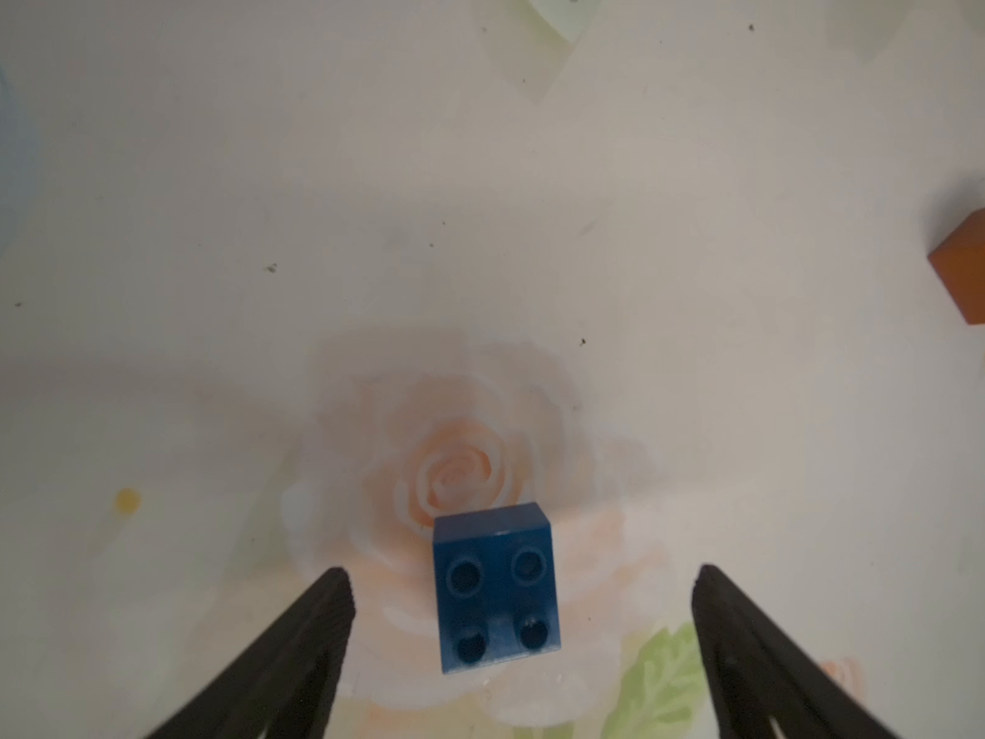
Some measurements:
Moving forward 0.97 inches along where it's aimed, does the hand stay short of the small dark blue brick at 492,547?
No.
